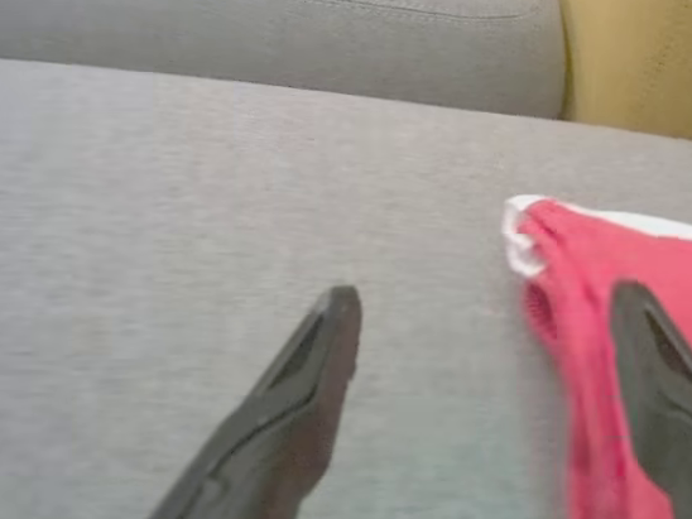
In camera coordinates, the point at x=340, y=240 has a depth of 23.6 centimetres.
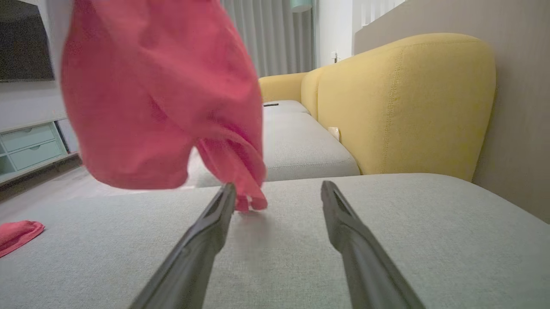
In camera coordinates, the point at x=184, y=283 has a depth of 6.2 centimetres.
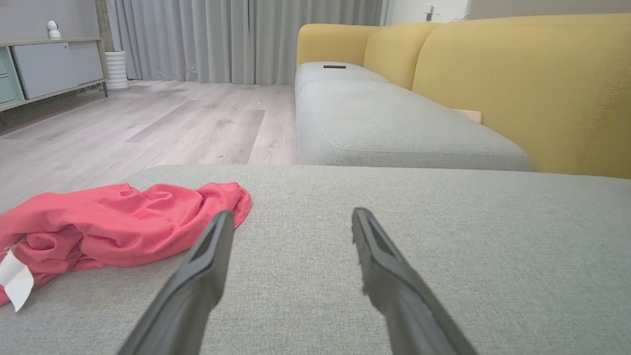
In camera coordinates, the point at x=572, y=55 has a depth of 76.9 centimetres.
